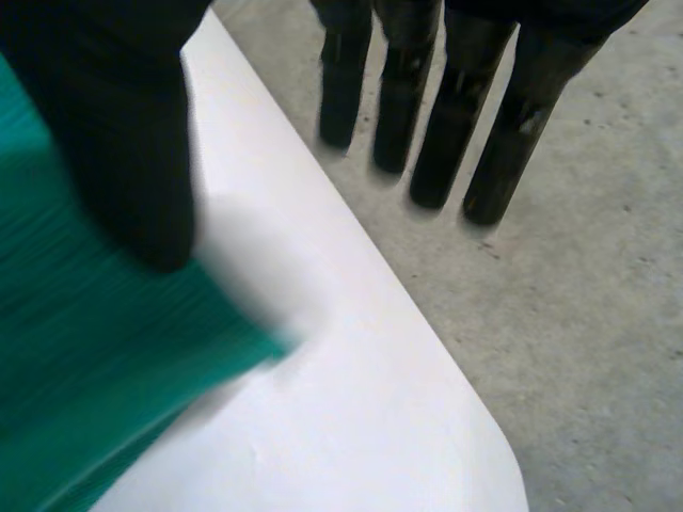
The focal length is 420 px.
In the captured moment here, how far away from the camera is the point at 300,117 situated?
51.4cm

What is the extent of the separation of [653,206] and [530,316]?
168mm

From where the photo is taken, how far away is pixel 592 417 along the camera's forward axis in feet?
1.590

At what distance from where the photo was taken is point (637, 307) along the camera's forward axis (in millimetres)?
449

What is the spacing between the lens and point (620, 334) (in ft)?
1.507

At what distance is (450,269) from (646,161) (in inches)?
8.85

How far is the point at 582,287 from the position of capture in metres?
0.462

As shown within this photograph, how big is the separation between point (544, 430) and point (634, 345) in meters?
0.144

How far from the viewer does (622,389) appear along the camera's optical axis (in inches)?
18.49

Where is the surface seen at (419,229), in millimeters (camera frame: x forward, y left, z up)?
(500, -98, 27)

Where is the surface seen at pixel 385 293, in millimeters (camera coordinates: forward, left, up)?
(459, -52, -45)

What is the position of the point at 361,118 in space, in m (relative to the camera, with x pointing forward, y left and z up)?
(0.494, -0.028, 0.157)

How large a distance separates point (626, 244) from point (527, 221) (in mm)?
102

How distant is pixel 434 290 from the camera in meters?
0.509

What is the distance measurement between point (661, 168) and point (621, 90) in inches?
3.47

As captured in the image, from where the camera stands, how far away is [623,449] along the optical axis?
0.482 meters

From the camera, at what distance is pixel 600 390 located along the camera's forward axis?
47.7cm

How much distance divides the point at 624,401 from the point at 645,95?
33.1cm
